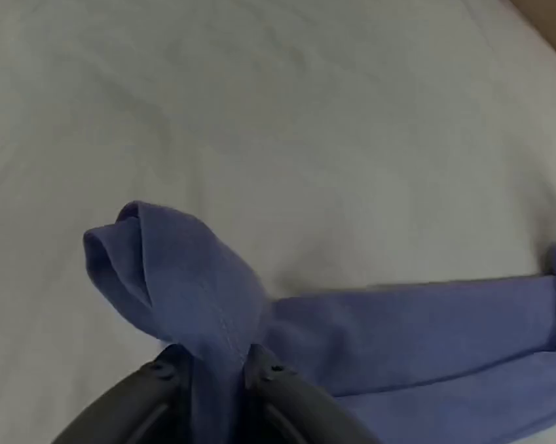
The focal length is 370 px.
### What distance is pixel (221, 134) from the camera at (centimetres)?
It's about 32.6 cm away.

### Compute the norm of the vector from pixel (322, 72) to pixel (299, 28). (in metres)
~0.100 m

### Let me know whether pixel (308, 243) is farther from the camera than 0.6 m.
no

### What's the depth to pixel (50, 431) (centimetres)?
Close to 17.5 cm.

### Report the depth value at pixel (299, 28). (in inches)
Close to 17.9 in.

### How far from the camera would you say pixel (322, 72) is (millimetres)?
Pixel (322, 72) sits about 410 mm away.

